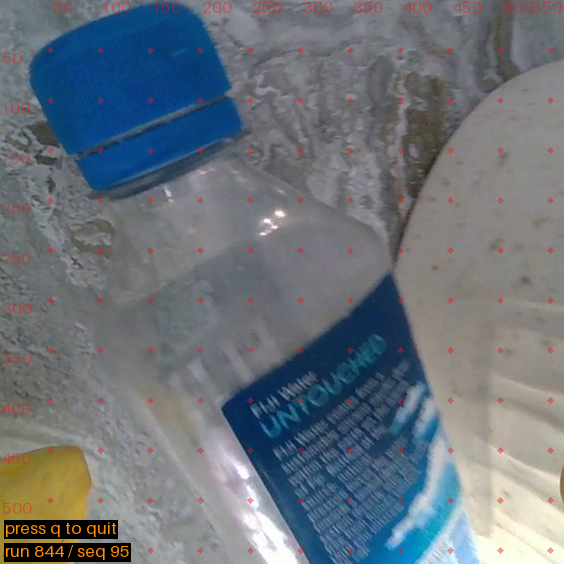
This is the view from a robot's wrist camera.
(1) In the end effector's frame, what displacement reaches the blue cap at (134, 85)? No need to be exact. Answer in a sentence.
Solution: I can touch the blue cap at (134, 85) with my fingertips by moving 3 cm to the left, 7 cm up and 1 cm forward.
